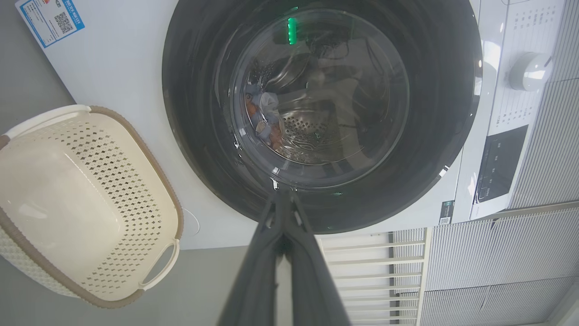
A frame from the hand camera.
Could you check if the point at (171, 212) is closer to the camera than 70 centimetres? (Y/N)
Y

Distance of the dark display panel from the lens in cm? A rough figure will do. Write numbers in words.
thirty-seven centimetres

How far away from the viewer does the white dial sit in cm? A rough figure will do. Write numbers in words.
twenty-eight centimetres

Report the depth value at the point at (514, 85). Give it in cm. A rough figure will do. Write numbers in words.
thirty centimetres

